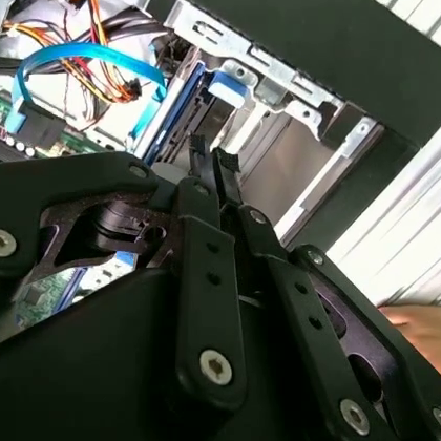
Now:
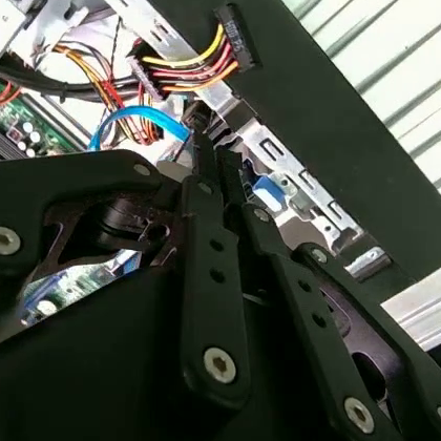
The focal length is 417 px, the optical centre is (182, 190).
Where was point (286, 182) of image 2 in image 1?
[241, 71]
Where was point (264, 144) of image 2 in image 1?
[198, 28]
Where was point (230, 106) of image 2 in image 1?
out of view
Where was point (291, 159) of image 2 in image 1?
[233, 36]
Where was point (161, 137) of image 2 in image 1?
[138, 93]
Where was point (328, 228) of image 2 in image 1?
[306, 113]
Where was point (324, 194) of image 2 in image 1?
[284, 69]
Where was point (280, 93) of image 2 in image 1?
out of view
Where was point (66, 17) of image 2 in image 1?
out of view
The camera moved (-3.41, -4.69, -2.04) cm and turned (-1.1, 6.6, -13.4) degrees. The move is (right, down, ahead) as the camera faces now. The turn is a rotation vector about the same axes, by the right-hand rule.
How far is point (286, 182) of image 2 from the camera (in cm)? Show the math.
Match in image 1: (241, 71)
Lens distortion: small
Corrected for the turn = (241, 71) rotated by (1.1, -6.6, 13.4) degrees = (220, 75)
Parallax in y = 75 − 182 = -107 px
Pixels from centre = 75 − 190 = -115 px
Depth = (focal length × move down − pixels from centre × move ahead) ÷ parallax = (417 × (-4.69) − (-115) × (-2.04)) ÷ (-107) = (-1955.73 − 234.6) ÷ (-107) = -2190.33 ÷ (-107) = 20.5 cm
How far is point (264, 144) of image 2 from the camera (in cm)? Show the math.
Match in image 1: (198, 28)
Lens distortion: small
Corrected for the turn = (198, 28) rotated by (1.1, -6.6, 13.4) degrees = (189, 22)
Parallax in y = 22 − 144 = -122 px
Pixels from centre = 22 − 190 = -168 px
Depth = (focal length × move down − pixels from centre × move ahead) ÷ parallax = (417 × (-4.69) − (-168) × (-2.04)) ÷ (-122) = (-1955.73 − 342.72) ÷ (-122) = -2298.45 ÷ (-122) = 18.8 cm
